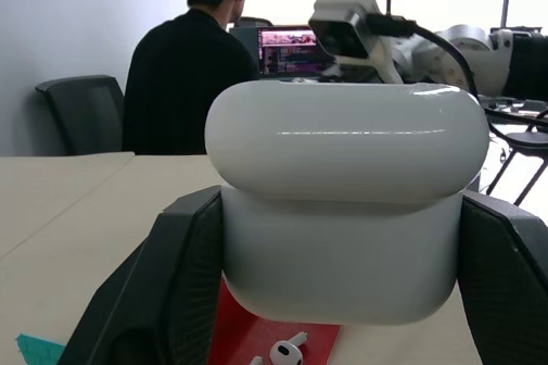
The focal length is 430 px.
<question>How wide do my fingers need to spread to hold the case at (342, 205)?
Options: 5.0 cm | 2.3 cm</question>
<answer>5.0 cm</answer>
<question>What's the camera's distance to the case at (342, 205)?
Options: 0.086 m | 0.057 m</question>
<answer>0.086 m</answer>
